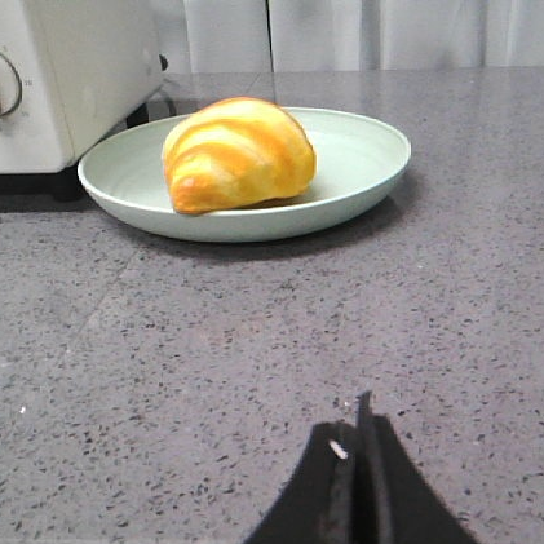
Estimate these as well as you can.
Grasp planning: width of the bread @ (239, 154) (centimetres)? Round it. 8 centimetres
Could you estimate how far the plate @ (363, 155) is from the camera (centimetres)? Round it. 42 centimetres
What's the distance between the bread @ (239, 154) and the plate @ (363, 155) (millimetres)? 128 millimetres
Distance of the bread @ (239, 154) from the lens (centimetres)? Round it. 31 centimetres
